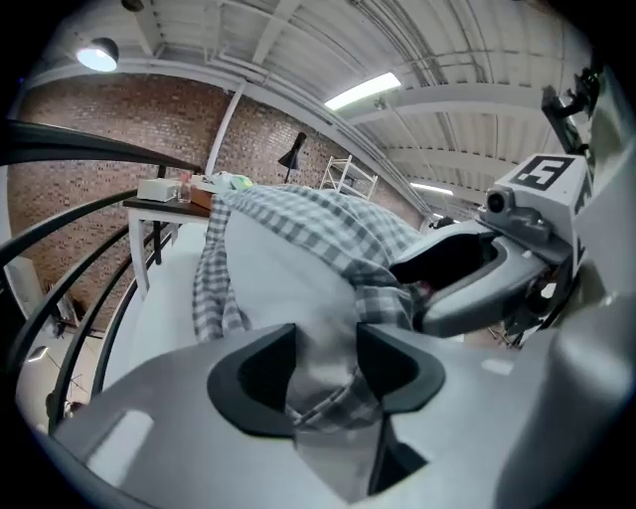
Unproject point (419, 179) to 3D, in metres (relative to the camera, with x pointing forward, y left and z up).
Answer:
(4.123, -3.182, 2.355)

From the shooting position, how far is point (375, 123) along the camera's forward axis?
2443 mm

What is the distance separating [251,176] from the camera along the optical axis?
2.382m

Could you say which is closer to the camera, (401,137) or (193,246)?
(193,246)

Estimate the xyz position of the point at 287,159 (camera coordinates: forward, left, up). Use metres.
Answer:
(0.801, 0.205, 0.548)

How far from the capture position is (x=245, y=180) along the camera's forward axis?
2.181 feet

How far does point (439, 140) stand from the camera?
6.753ft

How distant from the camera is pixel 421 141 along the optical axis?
93.78 inches

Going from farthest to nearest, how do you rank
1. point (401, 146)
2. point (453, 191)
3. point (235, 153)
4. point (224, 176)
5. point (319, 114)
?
point (453, 191) → point (401, 146) → point (319, 114) → point (235, 153) → point (224, 176)

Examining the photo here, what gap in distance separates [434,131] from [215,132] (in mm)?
3782

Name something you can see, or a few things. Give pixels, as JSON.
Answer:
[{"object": "pillowcase", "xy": [327, 224]}]

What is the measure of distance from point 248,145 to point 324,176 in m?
1.609

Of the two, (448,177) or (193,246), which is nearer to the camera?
(193,246)

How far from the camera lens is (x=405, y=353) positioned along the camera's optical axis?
0.066 m

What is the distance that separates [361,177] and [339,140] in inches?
38.14

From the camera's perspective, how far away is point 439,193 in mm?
4060

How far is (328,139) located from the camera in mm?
2783

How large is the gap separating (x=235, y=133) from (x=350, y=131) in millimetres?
2152
